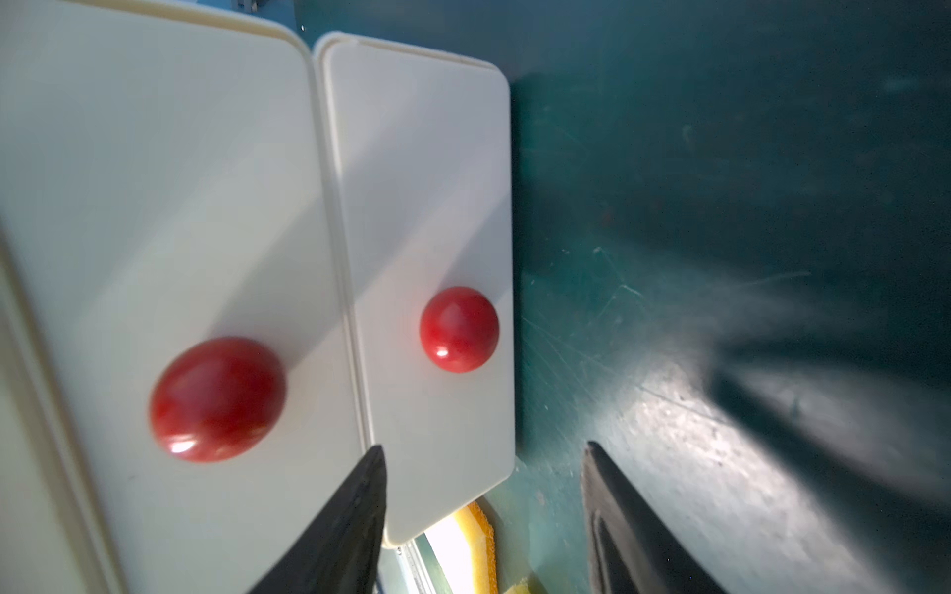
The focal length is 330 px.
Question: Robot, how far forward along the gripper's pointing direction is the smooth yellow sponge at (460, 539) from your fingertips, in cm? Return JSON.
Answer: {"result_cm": 6.3}

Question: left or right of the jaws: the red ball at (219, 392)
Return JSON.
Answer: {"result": "left"}

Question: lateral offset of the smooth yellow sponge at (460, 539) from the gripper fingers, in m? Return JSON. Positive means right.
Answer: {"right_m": -0.011}

